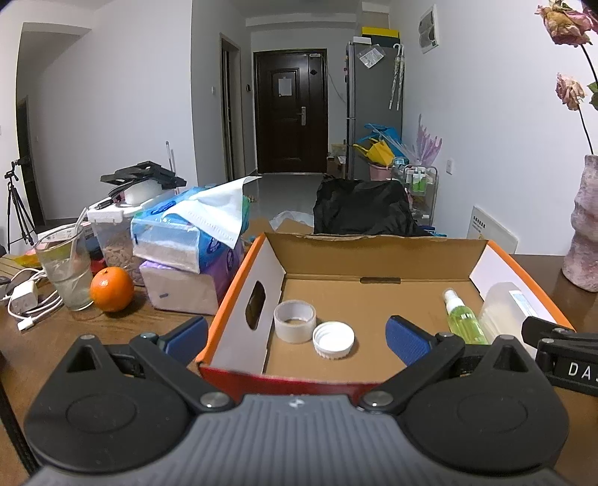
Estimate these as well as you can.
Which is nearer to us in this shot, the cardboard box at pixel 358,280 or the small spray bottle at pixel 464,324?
The small spray bottle.
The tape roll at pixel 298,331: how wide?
~1.7 inches.
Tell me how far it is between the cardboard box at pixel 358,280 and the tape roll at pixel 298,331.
~5.7 inches.
